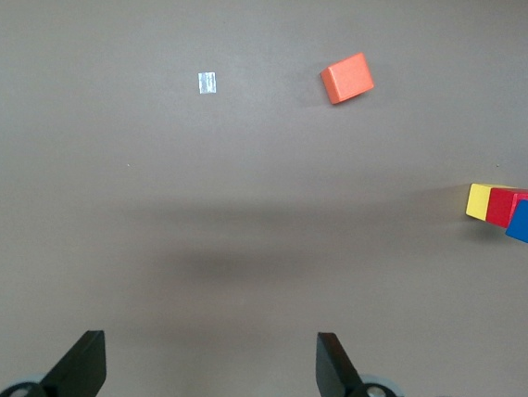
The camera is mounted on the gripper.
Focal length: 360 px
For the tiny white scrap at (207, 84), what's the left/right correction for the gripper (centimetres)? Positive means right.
-3.0
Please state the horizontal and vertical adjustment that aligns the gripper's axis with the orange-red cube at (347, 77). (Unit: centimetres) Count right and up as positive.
[16.0, 20.2]
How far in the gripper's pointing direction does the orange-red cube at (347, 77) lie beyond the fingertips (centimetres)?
32.9
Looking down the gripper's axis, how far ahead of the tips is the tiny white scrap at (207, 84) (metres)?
0.387
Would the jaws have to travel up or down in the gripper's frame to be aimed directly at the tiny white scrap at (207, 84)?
up
